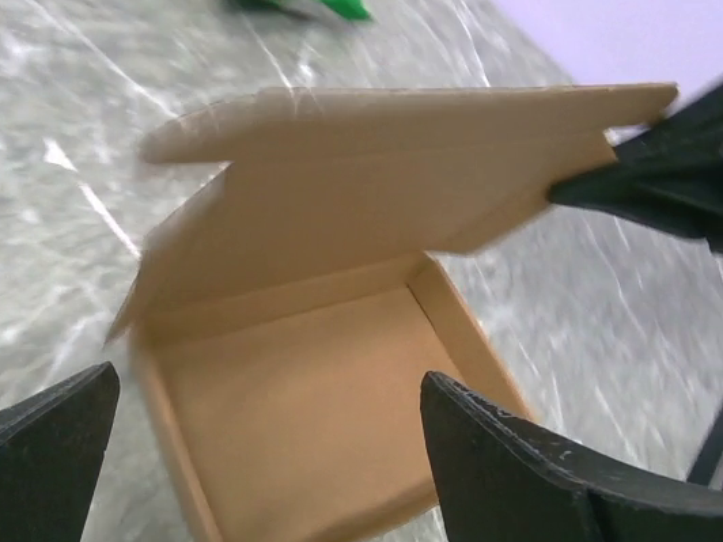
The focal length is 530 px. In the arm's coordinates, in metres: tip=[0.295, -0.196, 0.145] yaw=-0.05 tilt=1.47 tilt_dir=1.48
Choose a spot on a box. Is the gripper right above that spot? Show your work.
Box: pixel (287, 314)
Where the gripper would land: (192, 486)
Offset right in the picture ≈ 0.048 m
Offset up in the picture ≈ 0.109 m
Picture right, in the arm's axes = (cos(yaw), sin(yaw)) = (cos(-0.05), sin(-0.05)) = (0.999, -0.050)
Picture up, in the arm's axes = (-sin(yaw), cos(yaw)) = (0.050, 0.999)
Move = offset right · picture right + offset up · picture up = 0.048 · (0.999, -0.050) + 0.109 · (0.050, 0.999) = (0.053, 0.106) m
Goal = tip + move = (0.295, -0.196) + (0.053, 0.106) = (0.348, -0.090) m
Distance to move = √(0.053² + 0.106²) = 0.119 m
Lined up (within 0.02 m)? 0.119 ≥ 0.02, so no
